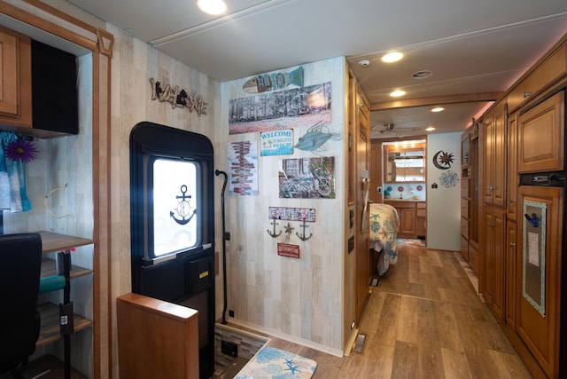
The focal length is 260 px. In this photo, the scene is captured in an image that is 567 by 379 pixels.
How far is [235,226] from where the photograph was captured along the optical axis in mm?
2623

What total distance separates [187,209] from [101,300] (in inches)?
34.7

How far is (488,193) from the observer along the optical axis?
2906 mm

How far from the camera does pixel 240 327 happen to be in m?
2.54

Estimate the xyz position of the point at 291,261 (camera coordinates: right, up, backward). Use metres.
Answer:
(0.08, -0.64, -2.35)

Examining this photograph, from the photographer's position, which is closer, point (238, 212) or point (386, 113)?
point (238, 212)

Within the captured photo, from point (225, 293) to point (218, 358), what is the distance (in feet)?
2.03

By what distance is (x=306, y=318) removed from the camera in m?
2.29

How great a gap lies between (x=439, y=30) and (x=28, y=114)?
2505 mm

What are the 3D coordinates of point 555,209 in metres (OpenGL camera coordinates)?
(1.68, -0.13, -1.63)

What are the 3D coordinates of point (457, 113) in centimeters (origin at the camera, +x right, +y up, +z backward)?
(258, 113, -390)

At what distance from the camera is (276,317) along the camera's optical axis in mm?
2424

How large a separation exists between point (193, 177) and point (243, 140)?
22.9 inches

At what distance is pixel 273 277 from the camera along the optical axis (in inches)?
96.0

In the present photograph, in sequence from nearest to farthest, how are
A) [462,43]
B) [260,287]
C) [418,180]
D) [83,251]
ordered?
[83,251]
[462,43]
[260,287]
[418,180]

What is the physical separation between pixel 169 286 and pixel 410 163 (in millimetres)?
6874

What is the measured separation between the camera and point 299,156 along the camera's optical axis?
7.50 ft

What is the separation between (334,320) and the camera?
85.4 inches

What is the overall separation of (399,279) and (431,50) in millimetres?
3147

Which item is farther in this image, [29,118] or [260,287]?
[260,287]

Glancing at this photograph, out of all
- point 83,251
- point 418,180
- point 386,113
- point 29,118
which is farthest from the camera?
point 418,180

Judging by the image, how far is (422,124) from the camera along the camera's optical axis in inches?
185
